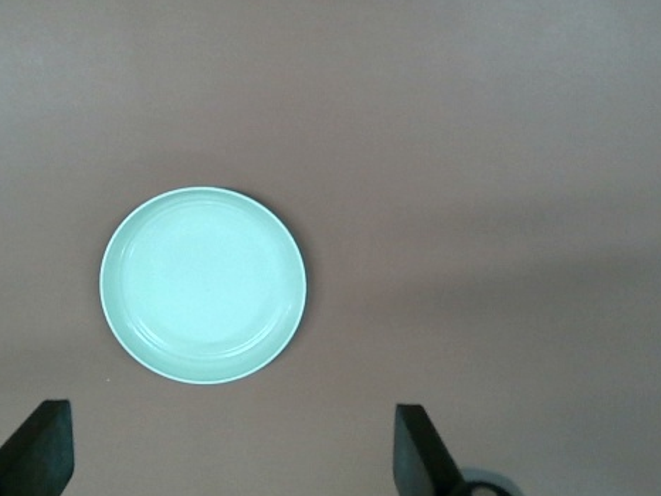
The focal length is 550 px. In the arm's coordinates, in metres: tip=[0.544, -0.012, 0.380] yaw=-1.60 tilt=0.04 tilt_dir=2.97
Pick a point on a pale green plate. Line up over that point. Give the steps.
Pale green plate: pixel (203, 271)
Going straight down, the gripper lands at: (261, 220)
Offset right in the picture ≈ -0.058 m
Offset up in the picture ≈ -0.053 m
Picture right, in the arm's axes = (cos(yaw), sin(yaw)) = (cos(-1.60), sin(-1.60)) = (-0.029, -1.000)
Picture up, in the arm's axes = (-sin(yaw), cos(yaw)) = (1.000, -0.029)
Move = offset right * picture right + offset up * picture up = -0.058 * (-0.029, -1.000) + (-0.053) * (1.000, -0.029) = (-0.051, 0.060) m
Target = tip + move = (0.544, -0.012) + (-0.051, 0.060) = (0.493, 0.048) m
Distance to move = sqrt((-0.051)^2 + 0.060^2) = 0.079 m
Lined up already (within 0.02 m)? 0.079 >= 0.02, so no
